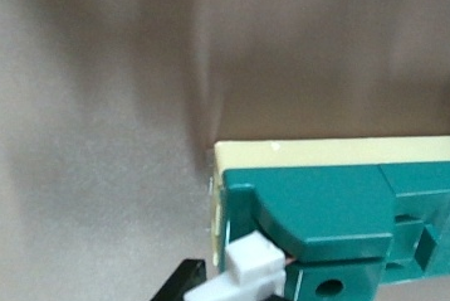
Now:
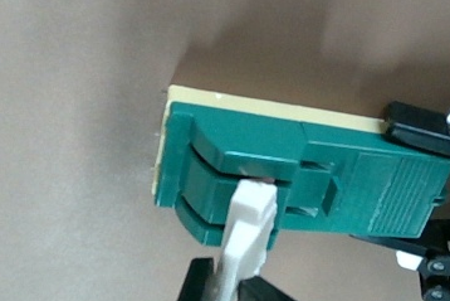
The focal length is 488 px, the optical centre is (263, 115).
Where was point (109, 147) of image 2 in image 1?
[156, 217]
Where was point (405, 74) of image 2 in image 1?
out of view
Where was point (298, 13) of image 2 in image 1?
[358, 35]
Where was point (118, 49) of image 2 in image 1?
[150, 112]
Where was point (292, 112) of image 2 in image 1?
[364, 151]
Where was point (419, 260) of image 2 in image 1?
out of view
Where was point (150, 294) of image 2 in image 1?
out of view
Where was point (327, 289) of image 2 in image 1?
out of view
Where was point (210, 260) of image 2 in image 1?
on the gripper
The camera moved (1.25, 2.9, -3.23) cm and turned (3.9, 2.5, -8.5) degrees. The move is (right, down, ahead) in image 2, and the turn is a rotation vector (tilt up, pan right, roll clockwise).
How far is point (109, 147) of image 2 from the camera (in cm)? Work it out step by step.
In image 1: (156, 217)
Lens distortion: small
With the camera's turn undone = (156, 217) rotated by (-3.9, -2.5, 8.5) degrees = (115, 234)
Disparity in y = 234 - 147 = 87 px
Pixels from centre = 234 - 115 = 119 px
Depth = (focal length * move down - pixels from centre * move ahead) / disparity = (488 * 2.9 - 119 * (-3.23)) / 87 = (1415.2 - (-384.37)) / 87 = 1799.57 / 87 = 20.7 cm
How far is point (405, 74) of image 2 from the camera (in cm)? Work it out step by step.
In image 1: out of view, so can't triangulate
Depth: about 20.8 cm
